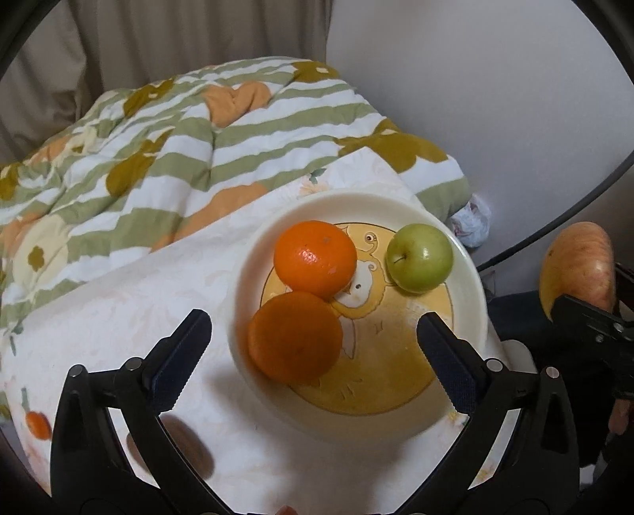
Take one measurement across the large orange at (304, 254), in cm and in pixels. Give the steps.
Real size ≈ 5.6 cm
Endpoints: (275, 246), (355, 269)
Apparent size = √((355 - 275)² + (269 - 246)²) = 83 px
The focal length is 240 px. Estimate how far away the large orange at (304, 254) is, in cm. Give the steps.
Distance = focal length · real size / apparent size = 240 · 5.6 / 83 = 16.2 cm
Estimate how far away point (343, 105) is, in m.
0.628
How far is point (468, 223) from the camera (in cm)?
59.7
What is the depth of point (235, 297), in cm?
15.3
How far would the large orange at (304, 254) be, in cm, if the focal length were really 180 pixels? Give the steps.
Distance = focal length · real size / apparent size = 180 · 5.6 / 83 = 12.1 cm
